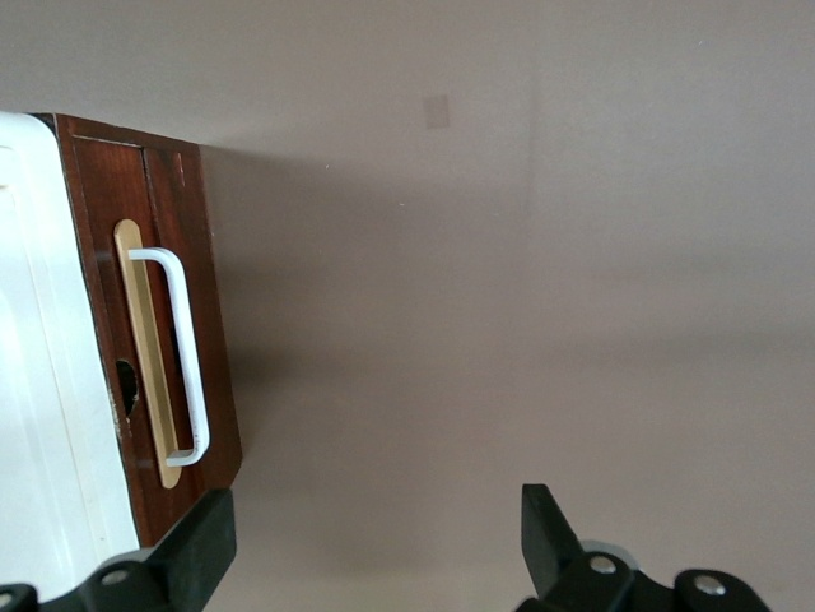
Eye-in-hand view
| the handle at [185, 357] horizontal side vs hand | left |
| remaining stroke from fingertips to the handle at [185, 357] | 8 in |
